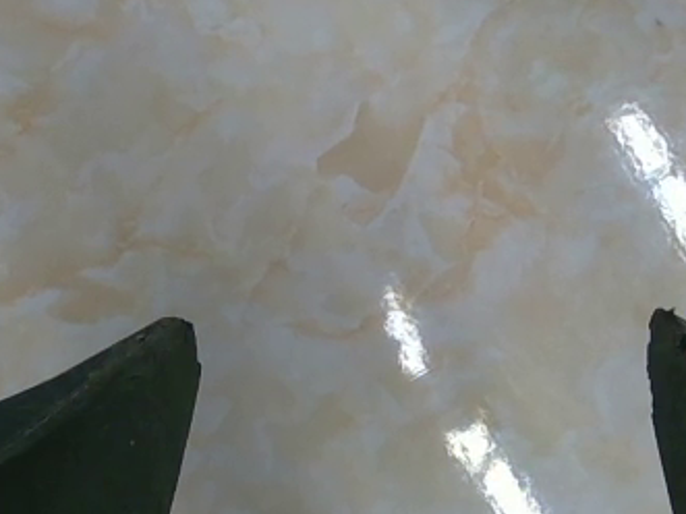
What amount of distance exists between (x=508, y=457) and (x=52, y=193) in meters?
0.187

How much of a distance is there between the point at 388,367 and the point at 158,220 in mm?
97

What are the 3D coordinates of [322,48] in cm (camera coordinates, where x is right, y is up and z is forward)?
(-0.7, 7.6, 29.6)

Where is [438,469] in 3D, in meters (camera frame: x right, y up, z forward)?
(0.034, -0.075, 0.288)

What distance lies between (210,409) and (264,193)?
78 mm

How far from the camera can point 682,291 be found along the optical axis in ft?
0.954

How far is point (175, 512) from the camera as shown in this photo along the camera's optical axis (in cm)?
28.8

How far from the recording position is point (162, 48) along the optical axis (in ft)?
0.972

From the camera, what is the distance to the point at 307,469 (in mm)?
288

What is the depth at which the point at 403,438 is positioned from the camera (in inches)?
11.37

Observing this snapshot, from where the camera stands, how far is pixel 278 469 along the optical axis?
11.36 inches

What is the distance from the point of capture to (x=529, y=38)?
296 mm

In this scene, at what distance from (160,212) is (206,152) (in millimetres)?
27

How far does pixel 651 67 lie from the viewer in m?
0.295

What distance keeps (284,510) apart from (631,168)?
176 mm

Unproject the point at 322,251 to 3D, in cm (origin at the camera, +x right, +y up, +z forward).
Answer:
(-0.7, 0.2, 29.2)

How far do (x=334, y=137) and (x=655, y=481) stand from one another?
17.1 cm

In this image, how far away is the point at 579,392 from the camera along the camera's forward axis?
289 millimetres
